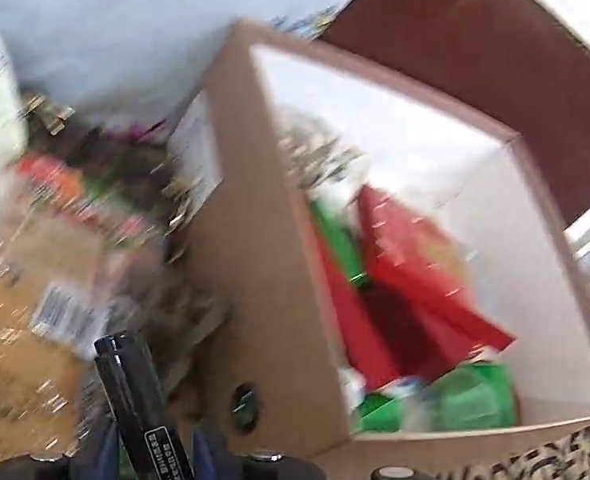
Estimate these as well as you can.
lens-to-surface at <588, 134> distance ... 23 inches
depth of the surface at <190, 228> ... 15 inches
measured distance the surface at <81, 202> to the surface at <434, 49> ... 11 inches
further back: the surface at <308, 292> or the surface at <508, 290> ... the surface at <508, 290>
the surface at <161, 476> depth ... 6 inches
